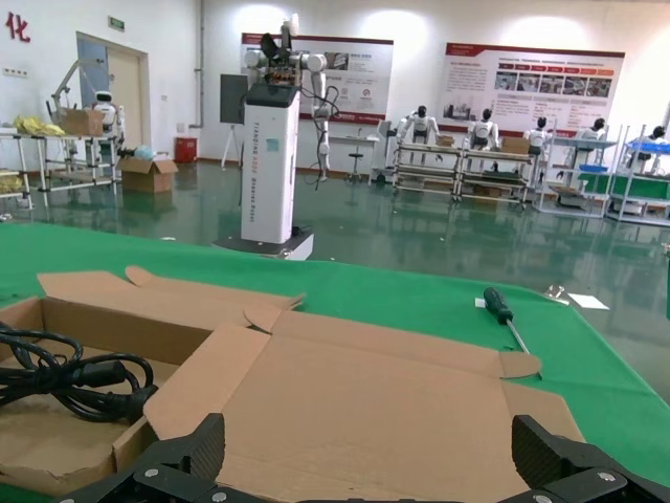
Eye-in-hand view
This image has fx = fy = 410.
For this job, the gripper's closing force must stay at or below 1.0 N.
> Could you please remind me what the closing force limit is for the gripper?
The closing force limit is 1.0 N.
> Which one is more in the foreground, the spot at pixel (269, 60) or the spot at pixel (531, 377)?
the spot at pixel (531, 377)
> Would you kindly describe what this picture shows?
An open cardboard box holding black cables sits on a green-covered table beside a screwdriver, with several robots and workbenches in the large room behind.
> Which is closest to the camera between the spot at pixel (646, 354) and the spot at pixel (27, 23)?
the spot at pixel (646, 354)
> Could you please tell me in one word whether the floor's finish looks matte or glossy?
Glossy
> Work out how far the lid at (376, 410) is from the camera's viewpoint. In m, please. No need to be exact.
roughly 0.3 m
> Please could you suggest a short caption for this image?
Open box in a robotics workshop
